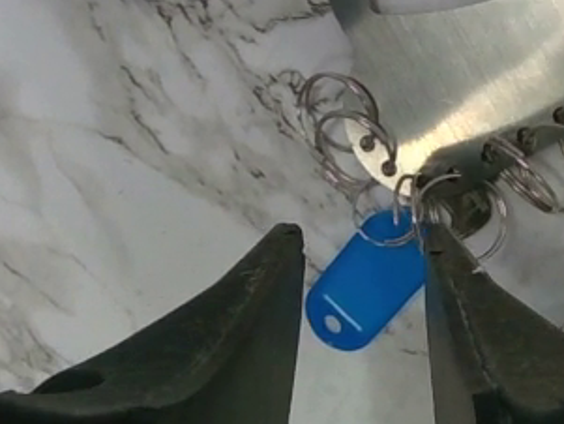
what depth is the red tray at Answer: I don't see any red tray in this image.
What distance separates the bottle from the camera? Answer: I can't see the bottle here.
